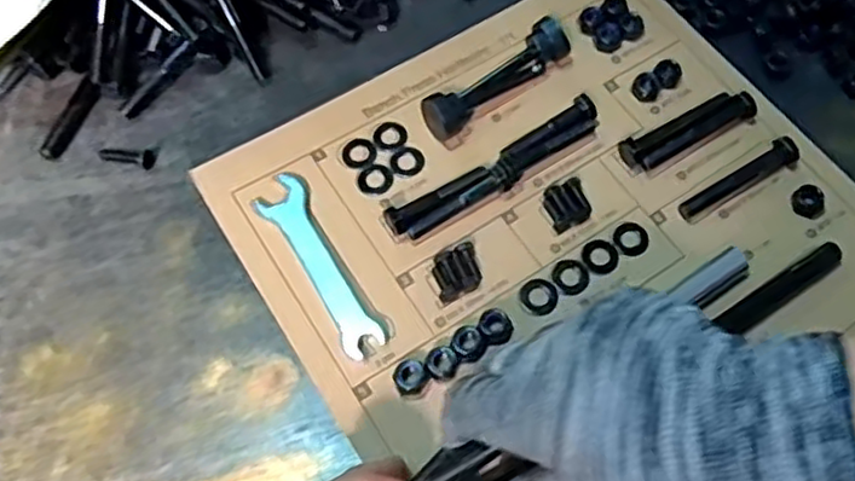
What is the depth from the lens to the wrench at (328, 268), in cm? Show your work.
Edge pixels: (276, 176), (383, 345)
Real size across the line of sight ≈ 10.4 cm
Size in pixels = √((383 - 276)² + (345 - 176)²) = 200 px
Focal length ≈ 790 px
Distance from the camera = focal length · real size / size in pixels = 790 · 10.4 / 200 = 41.1 cm
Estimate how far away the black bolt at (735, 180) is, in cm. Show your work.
Edge pixels: (678, 211), (797, 146)
Real size across the line of sight ≈ 7.5 cm
Size in pixels = √((797 - 678)² + (211 - 146)²) = 136 px
Distance from the camera = focal length · real size / size in pixels = 790 · 7.5 / 136 = 43.6 cm
